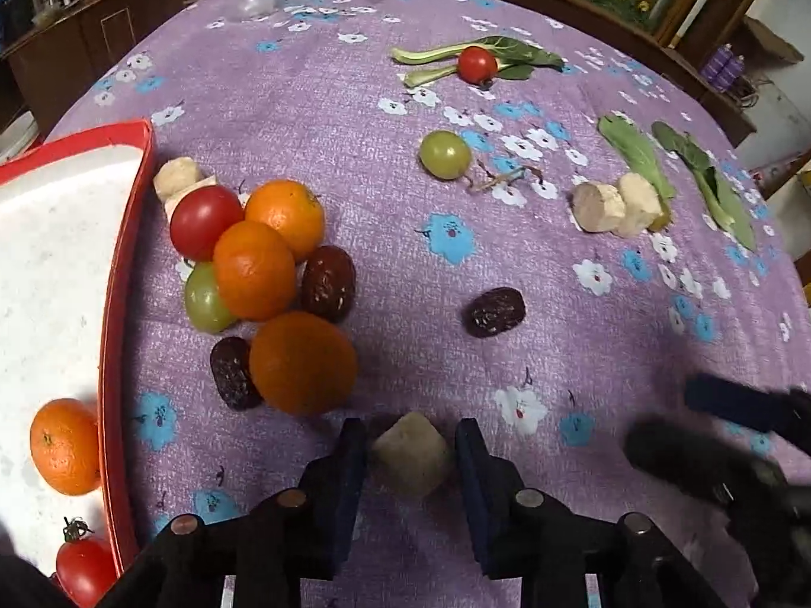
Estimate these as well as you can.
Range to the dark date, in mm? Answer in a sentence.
Measured from the camera, the dark date is 116 mm away.

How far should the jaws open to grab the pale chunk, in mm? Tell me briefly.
The true width of the pale chunk is 20 mm.

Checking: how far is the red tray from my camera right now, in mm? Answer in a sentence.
The distance between the camera and the red tray comes out to 112 mm.

